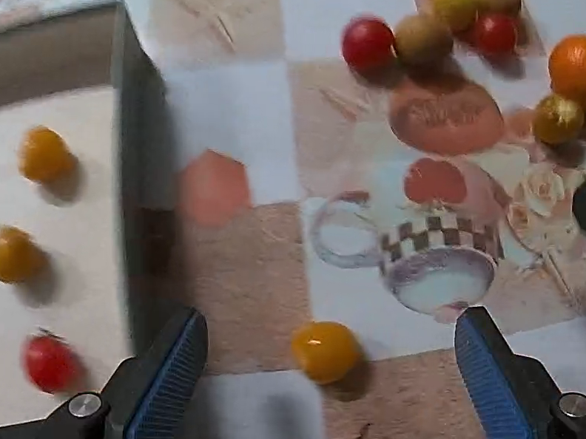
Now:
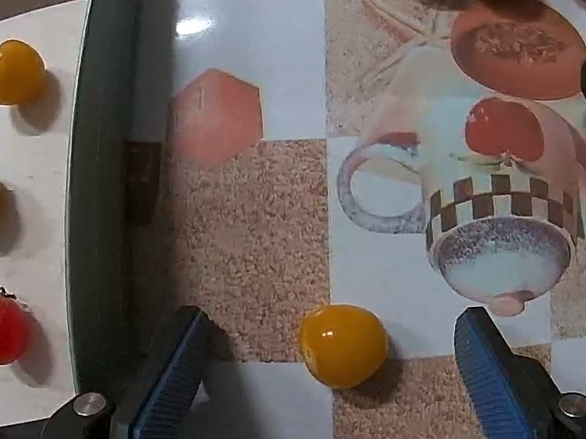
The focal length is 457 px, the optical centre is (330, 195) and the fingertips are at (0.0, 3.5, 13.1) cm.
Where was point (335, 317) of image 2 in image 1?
[317, 332]
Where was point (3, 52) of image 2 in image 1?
[33, 138]
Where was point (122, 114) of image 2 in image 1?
[137, 187]
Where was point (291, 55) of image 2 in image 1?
[268, 136]
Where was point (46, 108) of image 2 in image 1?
[70, 183]
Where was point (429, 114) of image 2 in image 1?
[376, 176]
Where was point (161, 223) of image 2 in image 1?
[176, 272]
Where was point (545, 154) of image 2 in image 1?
[468, 198]
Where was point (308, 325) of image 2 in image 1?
[297, 340]
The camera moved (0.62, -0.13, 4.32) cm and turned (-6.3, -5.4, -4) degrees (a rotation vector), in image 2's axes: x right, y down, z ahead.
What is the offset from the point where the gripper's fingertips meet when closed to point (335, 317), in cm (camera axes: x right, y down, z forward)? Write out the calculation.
Same point in image 1: (317, 332)
Lens distortion: small
Corrected for the turn = (317, 332) rotated by (6.3, 5.4, 4) degrees = (352, 279)
Parallax in y = 279 − 317 = -38 px
Pixels from centre = 279 − 195 = 84 px
Depth = (focal length × move down − pixels from centre × move ahead) / parallax = (457 × (-0.13) − 84 × 4.32) / (-38) = (-59.41 − 362.88) / (-38) = -422.29 / (-38) = 11.1 cm
Right of the camera = (x − centre x) × depth / focal length = (335 − 330) × 11.1 / 457 = 0.1 cm
Down from the camera = (y − centre y) × depth / focal length = (317 − 195) × 11.1 / 457 = 3.0 cm
Offset = (right, down, depth) − fingertips = (0.1, 3.0, 11.1) − (0.0, 3.5, 13.1) = (0.1, -0.5, -2.0) cm
Between the fingers? yes
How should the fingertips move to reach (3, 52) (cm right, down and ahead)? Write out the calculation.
Same point in image 1: (33, 138)
Lens distortion: too large to triangulate
Depth by eye ≈ 11.5 cm
Right of the camera ≈ -10.6 cm
Down from the camera ≈ -4.6 cm
Offset = (right, down, depth) − fingertips = (-10.6, -4.6, 11.5) − (0.0, 3.5, 13.1) = (-10.6, -8.1, -1.6) cm
Between the fingers? no
